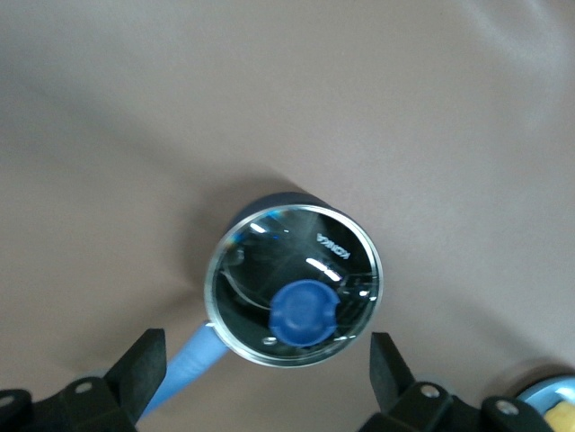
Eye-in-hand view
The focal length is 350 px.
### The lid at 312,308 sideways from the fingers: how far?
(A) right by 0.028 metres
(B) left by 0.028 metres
(A) right by 0.028 metres

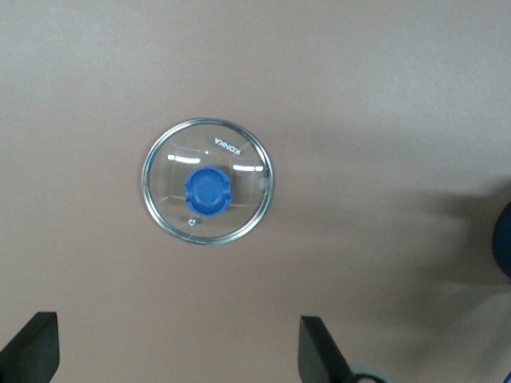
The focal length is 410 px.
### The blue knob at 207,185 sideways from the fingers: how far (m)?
Right by 0.013 metres

